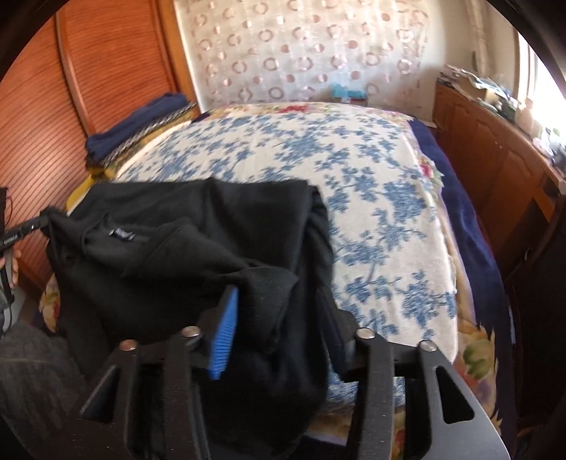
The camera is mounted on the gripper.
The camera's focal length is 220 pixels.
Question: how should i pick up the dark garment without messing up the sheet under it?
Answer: pinch just the dark fabric and lift gently

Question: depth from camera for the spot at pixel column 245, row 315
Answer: Around 10.8 centimeters

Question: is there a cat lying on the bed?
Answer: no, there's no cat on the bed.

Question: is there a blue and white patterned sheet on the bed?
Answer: yes, a white sheet with a blue pattern covers the bed.

